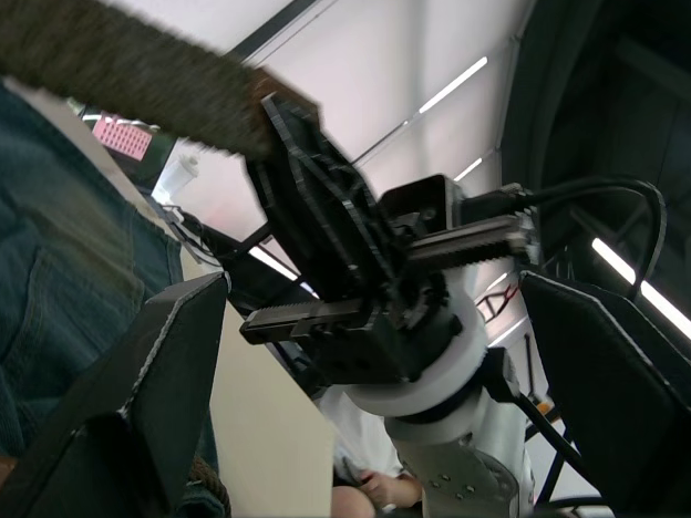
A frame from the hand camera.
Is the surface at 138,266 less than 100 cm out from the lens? Yes.
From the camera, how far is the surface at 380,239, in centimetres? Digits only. 14.0
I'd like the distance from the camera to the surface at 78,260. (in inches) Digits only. 12.9
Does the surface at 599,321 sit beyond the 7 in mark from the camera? No.
